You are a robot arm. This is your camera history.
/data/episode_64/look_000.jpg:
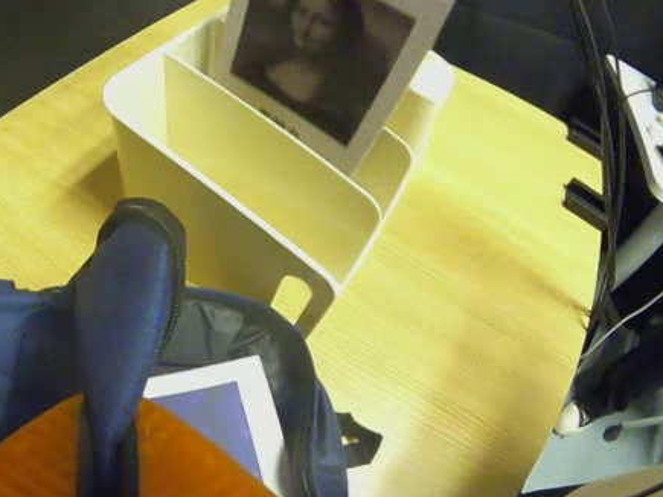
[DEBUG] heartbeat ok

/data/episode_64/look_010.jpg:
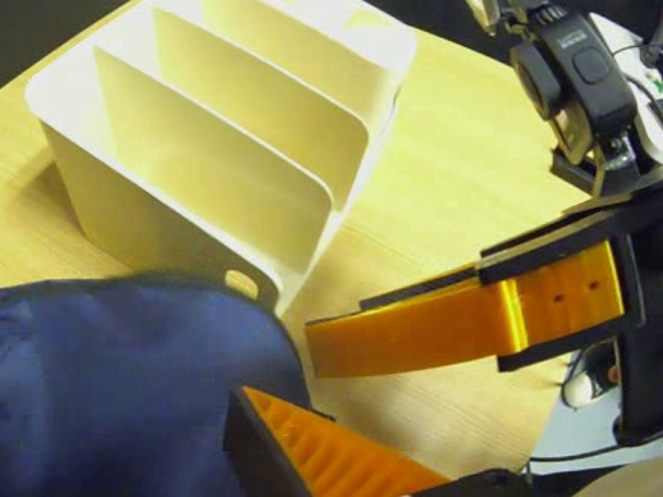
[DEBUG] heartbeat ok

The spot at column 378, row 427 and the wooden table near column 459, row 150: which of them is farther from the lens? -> the wooden table near column 459, row 150
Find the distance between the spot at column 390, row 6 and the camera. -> Close to 1.144m.
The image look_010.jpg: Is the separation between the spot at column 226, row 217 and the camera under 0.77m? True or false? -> true
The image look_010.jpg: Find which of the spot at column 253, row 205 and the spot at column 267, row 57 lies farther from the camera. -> The spot at column 267, row 57 is more distant.
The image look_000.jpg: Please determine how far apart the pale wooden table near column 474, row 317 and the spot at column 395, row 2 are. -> 0.361m
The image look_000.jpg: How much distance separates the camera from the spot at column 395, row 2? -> Somewhere near 0.300m.
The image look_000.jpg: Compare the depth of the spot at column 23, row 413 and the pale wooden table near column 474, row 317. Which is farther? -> The pale wooden table near column 474, row 317 lies farther out.
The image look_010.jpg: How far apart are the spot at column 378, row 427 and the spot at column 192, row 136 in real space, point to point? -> ~0.318m
